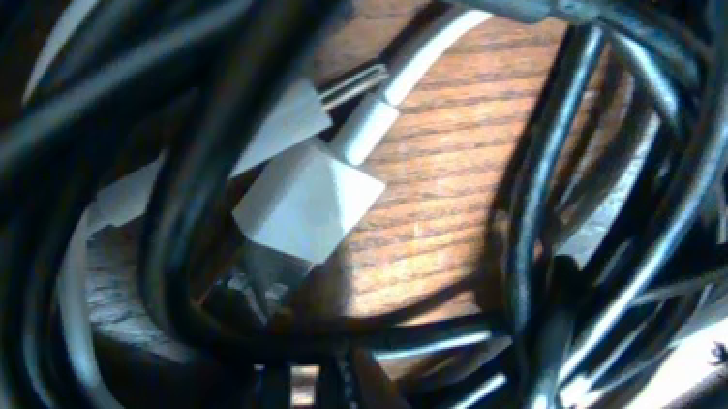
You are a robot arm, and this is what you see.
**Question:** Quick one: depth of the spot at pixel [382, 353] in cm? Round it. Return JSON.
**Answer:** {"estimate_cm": 10}

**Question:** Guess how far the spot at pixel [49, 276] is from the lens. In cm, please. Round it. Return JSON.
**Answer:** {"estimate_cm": 6}

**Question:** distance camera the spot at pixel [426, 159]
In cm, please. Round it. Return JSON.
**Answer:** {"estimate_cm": 9}

